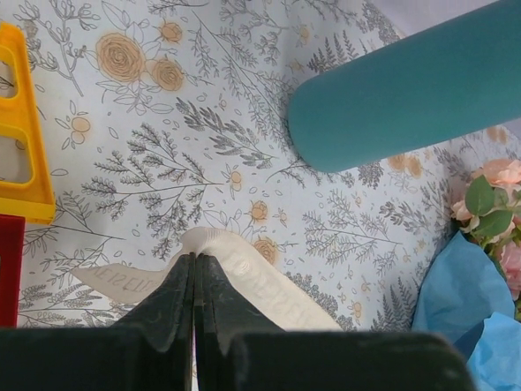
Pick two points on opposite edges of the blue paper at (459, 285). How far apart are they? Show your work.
Physical size ≈ 10.5 cm
Opposite edges: (417, 305), (496, 269)
Size in pixels = sqrt((496 - 417)^2 + (305 - 269)^2) = 87 px
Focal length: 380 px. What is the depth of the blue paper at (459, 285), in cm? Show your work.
Depth = focal length * physical size / size in pixels = 380 * 10.5 / 87 = 45.9 cm
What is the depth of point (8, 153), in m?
0.246
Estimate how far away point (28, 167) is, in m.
0.250
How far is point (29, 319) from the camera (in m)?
0.242
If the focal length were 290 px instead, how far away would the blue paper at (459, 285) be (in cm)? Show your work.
Depth = focal length * physical size / size in pixels = 290 * 10.5 / 87 = 35.0 cm
